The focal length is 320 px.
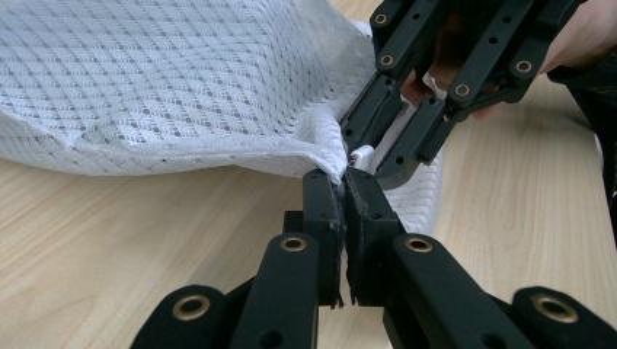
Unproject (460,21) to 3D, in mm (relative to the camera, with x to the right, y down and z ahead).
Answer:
(77, -76, 156)

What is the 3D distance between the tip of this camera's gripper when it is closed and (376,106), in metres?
0.036

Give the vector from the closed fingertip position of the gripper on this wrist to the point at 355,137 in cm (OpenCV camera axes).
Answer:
(0.7, -2.0, 0.1)

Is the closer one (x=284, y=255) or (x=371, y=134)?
(x=284, y=255)

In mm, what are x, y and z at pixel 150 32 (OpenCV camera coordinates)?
(-81, -73, 162)

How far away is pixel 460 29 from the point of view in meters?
0.159

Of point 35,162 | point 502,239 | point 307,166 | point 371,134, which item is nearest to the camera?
point 307,166

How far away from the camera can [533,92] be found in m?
0.306

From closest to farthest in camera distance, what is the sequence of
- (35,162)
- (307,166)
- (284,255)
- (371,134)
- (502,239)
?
(284,255) < (307,166) < (371,134) < (35,162) < (502,239)

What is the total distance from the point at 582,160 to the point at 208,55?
0.954 ft

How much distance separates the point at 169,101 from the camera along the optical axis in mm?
150

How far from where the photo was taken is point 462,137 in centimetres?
23.9

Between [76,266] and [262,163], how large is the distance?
0.097m

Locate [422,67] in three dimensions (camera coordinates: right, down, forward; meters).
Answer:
(0.059, -0.054, 0.160)

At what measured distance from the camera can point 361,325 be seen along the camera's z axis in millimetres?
141

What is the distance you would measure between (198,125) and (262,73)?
0.044 m

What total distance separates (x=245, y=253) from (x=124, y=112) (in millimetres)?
87

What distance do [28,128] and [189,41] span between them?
82 mm

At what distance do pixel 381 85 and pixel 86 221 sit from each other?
0.146m

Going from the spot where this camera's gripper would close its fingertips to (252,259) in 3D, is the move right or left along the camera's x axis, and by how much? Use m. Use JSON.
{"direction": "left", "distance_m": 0.037}

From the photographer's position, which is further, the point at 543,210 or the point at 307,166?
the point at 543,210

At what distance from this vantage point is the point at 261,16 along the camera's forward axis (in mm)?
171

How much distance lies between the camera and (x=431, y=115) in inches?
4.80

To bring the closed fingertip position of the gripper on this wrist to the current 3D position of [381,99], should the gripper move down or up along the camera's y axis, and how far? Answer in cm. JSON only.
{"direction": "up", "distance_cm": 3.5}

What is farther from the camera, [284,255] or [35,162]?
[35,162]

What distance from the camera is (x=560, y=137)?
26.6 centimetres

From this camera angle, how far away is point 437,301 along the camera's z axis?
0.172ft
